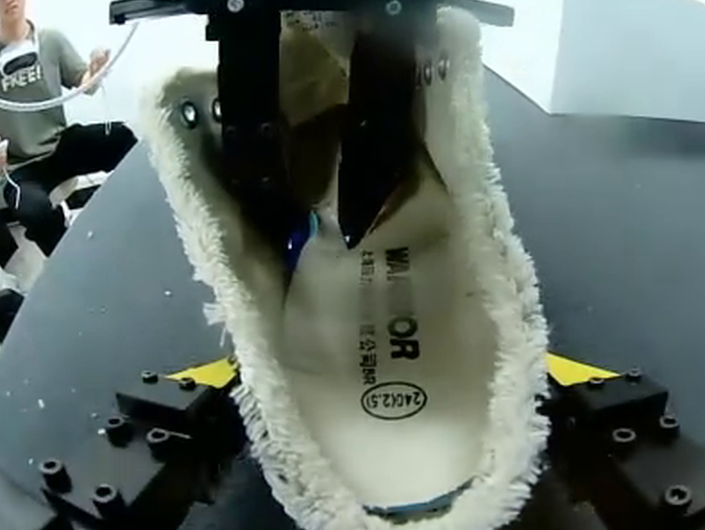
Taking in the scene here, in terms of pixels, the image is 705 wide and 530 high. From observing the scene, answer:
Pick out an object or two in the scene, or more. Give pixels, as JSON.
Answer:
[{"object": "shoe", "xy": [500, 301]}]

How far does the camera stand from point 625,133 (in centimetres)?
24.7

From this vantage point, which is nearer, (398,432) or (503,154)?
(398,432)

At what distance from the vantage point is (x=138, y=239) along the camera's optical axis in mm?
197

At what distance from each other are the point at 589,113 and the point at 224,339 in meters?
0.341

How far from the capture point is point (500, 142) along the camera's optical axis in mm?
243

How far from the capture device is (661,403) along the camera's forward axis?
0.059 m

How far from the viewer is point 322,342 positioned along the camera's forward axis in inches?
4.55

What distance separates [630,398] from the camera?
61 millimetres

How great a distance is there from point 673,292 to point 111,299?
27.4 cm

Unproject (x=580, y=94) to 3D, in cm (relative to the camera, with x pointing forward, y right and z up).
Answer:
(26.2, 19.9, 14.8)

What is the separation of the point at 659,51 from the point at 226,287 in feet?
1.296

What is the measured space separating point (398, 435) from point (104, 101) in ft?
6.103

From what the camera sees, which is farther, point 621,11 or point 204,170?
point 621,11

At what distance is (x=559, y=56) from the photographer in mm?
240

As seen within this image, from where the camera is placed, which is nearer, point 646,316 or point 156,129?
point 156,129

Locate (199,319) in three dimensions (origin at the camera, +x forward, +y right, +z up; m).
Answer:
(0.151, -0.066, -0.024)

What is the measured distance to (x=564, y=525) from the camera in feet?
0.258
